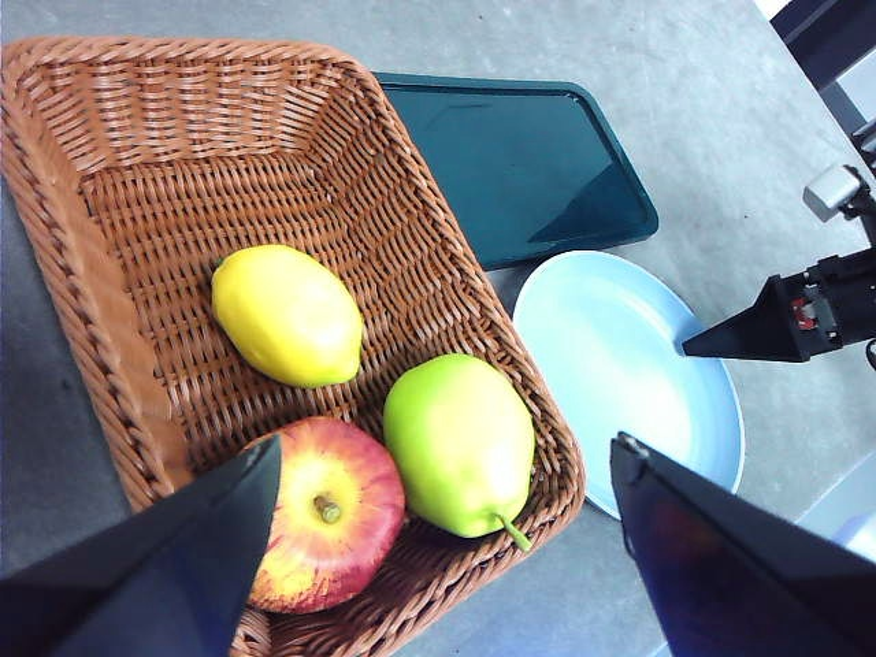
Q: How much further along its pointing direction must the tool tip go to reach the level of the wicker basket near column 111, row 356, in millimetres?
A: 106 mm
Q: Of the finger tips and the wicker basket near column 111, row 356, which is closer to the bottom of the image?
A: the finger tips
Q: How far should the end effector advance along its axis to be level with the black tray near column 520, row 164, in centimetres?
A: 39.8 cm
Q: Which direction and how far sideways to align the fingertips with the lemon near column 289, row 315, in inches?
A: 2.8 in to the left
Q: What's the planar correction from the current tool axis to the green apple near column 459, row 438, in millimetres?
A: 4 mm to the right, then 64 mm down
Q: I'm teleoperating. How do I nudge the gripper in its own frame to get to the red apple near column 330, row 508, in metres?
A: 0.045 m to the left, then 0.075 m down, then 0.092 m forward
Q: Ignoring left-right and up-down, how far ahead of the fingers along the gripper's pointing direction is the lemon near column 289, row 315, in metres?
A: 0.153 m
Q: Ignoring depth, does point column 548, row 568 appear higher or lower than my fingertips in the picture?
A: lower
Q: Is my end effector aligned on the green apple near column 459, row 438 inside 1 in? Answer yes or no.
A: no
